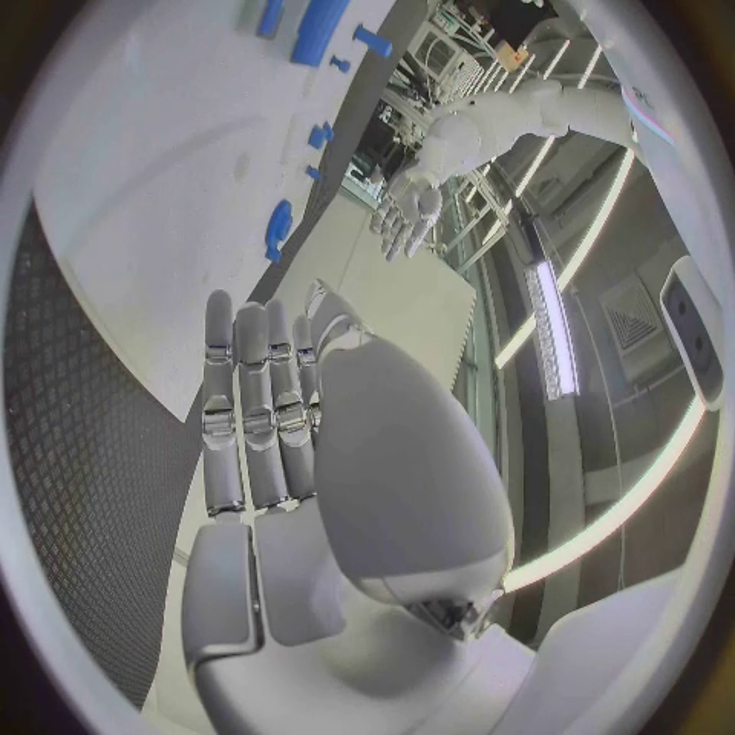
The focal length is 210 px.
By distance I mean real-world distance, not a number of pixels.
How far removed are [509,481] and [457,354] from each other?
1405 millimetres

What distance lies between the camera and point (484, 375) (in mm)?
2220

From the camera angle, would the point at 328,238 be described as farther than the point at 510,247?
No

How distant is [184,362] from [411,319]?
121.6 cm

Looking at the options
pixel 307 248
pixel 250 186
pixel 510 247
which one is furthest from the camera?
pixel 510 247

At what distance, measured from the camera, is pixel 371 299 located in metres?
1.180

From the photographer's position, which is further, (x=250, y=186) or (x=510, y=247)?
(x=510, y=247)

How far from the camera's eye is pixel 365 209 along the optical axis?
1102mm

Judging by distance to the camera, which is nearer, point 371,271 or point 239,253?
point 239,253

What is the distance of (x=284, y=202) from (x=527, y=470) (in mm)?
2672

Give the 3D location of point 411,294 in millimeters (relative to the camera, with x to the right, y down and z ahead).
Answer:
(310, -360, 1235)

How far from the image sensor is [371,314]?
3.903 ft

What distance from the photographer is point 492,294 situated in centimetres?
227.0

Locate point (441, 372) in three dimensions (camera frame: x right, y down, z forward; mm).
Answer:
(549, 34, 1346)

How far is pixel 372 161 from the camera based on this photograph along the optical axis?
129.2 centimetres

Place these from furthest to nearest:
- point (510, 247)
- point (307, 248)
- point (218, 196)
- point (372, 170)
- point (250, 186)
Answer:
point (510, 247)
point (372, 170)
point (307, 248)
point (250, 186)
point (218, 196)

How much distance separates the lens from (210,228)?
0.415 ft

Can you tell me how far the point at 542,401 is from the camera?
1721mm

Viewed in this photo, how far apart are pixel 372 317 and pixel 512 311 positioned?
2133 mm

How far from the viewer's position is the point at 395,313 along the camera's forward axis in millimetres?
1225

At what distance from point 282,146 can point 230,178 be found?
0.271 feet

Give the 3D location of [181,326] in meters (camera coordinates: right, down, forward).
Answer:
(-0.158, -0.028, 0.139)

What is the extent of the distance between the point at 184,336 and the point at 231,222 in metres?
0.096
